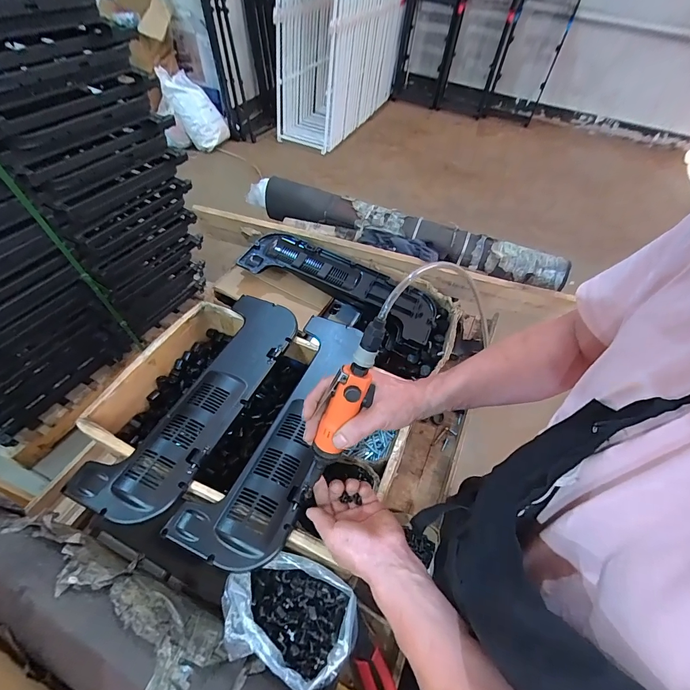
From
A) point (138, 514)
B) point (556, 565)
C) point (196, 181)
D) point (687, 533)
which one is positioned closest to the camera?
point (687, 533)

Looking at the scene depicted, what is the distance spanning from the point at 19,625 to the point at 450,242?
1.101 metres

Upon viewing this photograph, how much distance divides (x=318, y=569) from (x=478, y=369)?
35.6cm

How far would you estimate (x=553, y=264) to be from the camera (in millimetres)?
950

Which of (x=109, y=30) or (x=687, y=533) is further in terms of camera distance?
(x=109, y=30)

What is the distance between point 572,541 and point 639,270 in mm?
254

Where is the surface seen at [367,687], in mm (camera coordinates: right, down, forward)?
(37, 550, 576)

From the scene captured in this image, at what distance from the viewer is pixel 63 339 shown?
1509mm

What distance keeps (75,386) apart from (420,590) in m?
1.679

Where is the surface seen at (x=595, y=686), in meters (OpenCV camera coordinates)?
(0.140, 0.191, 0.200)

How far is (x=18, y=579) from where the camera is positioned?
0.462 m

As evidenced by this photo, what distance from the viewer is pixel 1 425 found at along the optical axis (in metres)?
1.339

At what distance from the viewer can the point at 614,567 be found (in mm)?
241

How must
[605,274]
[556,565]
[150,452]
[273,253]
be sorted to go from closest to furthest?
[556,565]
[605,274]
[150,452]
[273,253]

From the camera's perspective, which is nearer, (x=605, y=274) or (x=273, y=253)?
(x=605, y=274)

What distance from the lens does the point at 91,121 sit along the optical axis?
42.14 inches

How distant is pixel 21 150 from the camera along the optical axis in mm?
973

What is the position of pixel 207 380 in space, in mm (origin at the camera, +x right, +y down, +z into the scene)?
(-253, 66, 660)

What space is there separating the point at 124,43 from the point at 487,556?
1594 mm

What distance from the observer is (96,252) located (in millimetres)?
1281

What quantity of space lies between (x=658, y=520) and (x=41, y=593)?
653 mm

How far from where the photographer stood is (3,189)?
949mm

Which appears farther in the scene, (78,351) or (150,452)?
(78,351)
